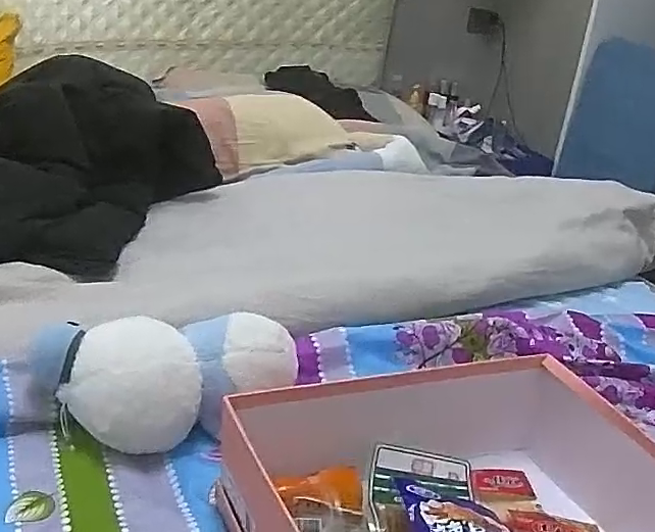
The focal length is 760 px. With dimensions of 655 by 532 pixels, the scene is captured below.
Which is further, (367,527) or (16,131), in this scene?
(16,131)

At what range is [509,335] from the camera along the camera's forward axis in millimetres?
926

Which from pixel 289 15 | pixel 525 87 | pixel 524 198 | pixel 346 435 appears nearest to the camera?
pixel 346 435

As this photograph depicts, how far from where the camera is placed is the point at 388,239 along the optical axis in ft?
3.609

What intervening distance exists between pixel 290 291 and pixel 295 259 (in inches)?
3.52

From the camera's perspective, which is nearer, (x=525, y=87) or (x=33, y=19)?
(x=33, y=19)

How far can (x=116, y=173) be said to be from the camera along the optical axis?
1108mm

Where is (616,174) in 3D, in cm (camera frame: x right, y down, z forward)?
(81.7, -28.3, 207.9)

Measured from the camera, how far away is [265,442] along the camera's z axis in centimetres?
64.8

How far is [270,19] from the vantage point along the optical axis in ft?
7.040

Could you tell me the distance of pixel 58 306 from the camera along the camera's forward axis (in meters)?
0.847

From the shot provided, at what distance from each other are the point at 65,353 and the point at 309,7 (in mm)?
1713

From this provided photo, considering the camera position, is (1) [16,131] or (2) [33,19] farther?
(2) [33,19]

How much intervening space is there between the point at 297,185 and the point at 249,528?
76.4 cm

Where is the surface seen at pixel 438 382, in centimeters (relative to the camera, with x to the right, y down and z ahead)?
(10.3, 10.8, 70.2)

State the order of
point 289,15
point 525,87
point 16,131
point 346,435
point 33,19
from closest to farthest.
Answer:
point 346,435 < point 16,131 < point 33,19 < point 289,15 < point 525,87

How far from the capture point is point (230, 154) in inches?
56.32

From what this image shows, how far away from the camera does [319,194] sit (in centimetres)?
122.0

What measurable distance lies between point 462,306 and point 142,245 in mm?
450

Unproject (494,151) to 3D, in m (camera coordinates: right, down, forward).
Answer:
(0.502, -0.359, 2.297)

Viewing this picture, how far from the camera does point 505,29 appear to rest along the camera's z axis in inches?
95.79

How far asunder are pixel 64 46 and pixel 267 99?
0.759 metres

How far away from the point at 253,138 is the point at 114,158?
1.308 feet
